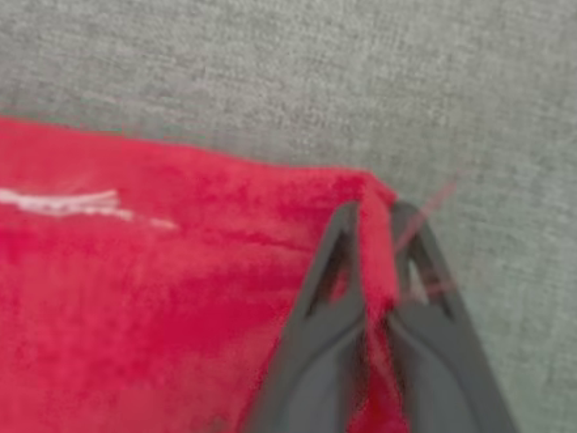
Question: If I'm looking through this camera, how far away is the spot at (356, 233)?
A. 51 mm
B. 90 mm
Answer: B

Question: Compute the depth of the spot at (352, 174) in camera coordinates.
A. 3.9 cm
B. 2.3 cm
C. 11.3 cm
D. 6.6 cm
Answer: C

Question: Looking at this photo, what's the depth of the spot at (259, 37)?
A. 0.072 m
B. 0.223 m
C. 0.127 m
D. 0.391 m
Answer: C

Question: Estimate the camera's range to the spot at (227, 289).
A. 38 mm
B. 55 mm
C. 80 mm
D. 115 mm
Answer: D

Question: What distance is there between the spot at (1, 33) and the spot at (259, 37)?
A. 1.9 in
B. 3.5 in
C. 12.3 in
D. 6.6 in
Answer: A

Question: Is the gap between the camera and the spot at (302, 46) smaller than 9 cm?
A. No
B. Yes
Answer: A

